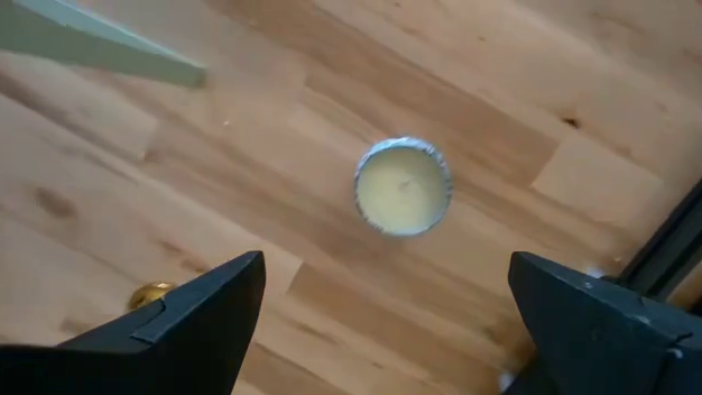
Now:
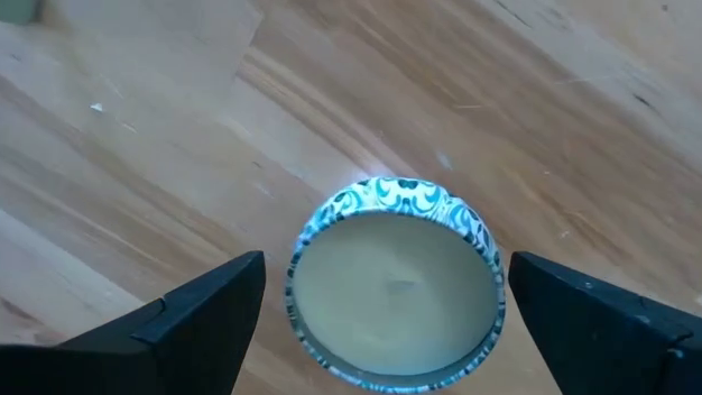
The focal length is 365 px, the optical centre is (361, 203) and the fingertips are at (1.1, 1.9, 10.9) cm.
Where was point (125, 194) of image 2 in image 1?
[240, 169]
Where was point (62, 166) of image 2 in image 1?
[206, 158]
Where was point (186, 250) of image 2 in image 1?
[276, 197]
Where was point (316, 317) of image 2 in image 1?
[369, 208]
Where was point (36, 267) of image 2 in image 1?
[189, 219]
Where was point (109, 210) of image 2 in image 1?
[232, 179]
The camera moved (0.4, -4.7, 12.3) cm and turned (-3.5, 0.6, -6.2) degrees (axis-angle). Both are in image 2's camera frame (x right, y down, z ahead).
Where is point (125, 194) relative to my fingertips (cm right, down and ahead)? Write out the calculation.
Same point in image 1: (240, 169)
Lens distortion: small
Without the rotation = (240, 169) rotated by (3.5, -0.6, 6.2) degrees = (240, 133)
Parallax in x = 240 - 125 = 115 px
Pixels from centre = 240 - 361 = -121 px
Depth = (focal length * move right - pixels from centre * move ahead) / parallax = (365 * 0.4 - (-121) * 12.3) / 115 = (146 - (-1488.3)) / 115 = 1634.3 / 115 = 14.2 cm
Right of the camera ≈ -9.3 cm
Down from the camera ≈ -0.3 cm
From the fingertips = (right, down, depth) - fingertips = (-9.3, -0.3, 14.2) - (1.1, 1.9, 10.9) = (-10.4, -2.2, 3.3) cm
If I closed now, would that point be between the fingertips? no
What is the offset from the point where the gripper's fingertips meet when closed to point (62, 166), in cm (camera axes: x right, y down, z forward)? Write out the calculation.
Same point in image 1: (206, 158)
Lens distortion: small
Without the rotation = (206, 158) rotated by (3.5, -0.6, 6.2) degrees = (207, 118)
Parallax in x = 207 - 62 = 145 px
Pixels from centre = 207 - 361 = -154 px
Depth = (focal length * move right - pixels from centre * move ahead) / parallax = (365 * 0.4 - (-154) * 12.3) / 145 = (146 - (-1894.2)) / 145 = 2040.2 / 145 = 14.1 cm
Right of the camera ≈ -11.8 cm
Down from the camera ≈ -1.4 cm
From the fingertips = (right, down, depth) - fingertips = (-11.8, -1.4, 14.1) - (1.1, 1.9, 10.9) = (-12.9, -3.3, 3.2) cm
If I closed now, would that point be between the fingertips? no
